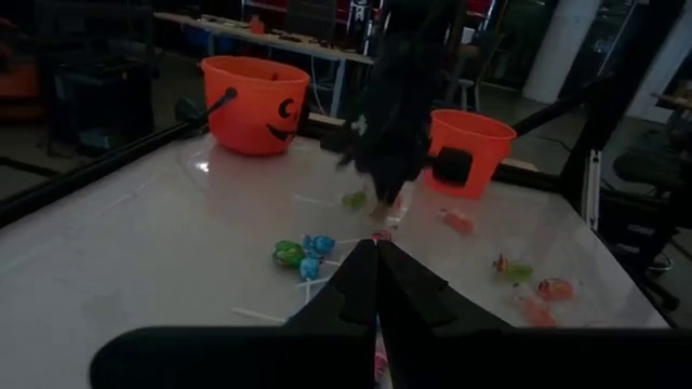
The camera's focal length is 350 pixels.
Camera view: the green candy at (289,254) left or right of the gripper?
Left

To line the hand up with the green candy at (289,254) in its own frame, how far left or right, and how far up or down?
Left: 2.8 inches and down: 4.9 inches

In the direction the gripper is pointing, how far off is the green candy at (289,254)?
8.8 inches

